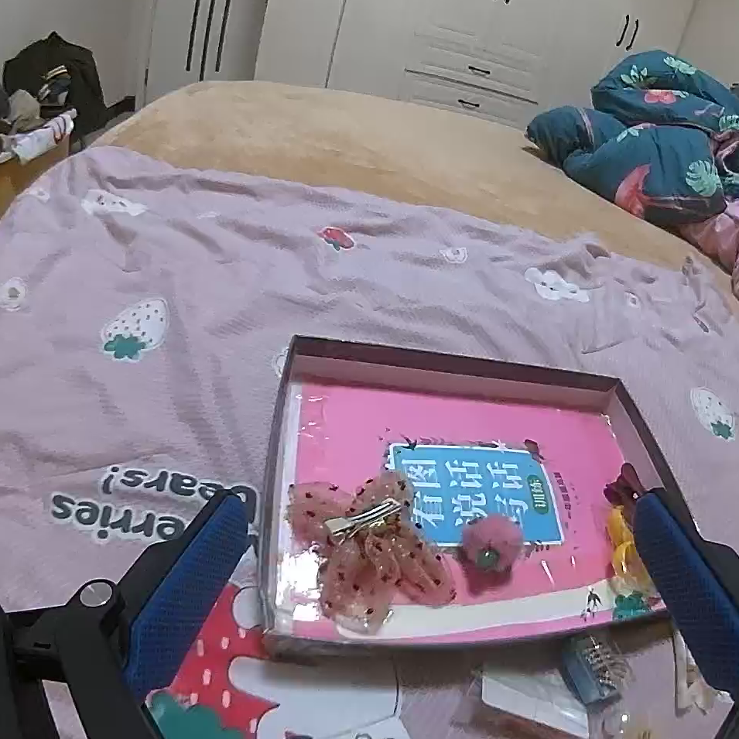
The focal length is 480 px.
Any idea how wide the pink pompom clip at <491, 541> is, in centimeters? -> 4cm
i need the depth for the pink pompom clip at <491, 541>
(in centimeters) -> 27cm
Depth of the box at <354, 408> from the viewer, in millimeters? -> 363mm
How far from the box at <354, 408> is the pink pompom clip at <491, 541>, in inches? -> 6in
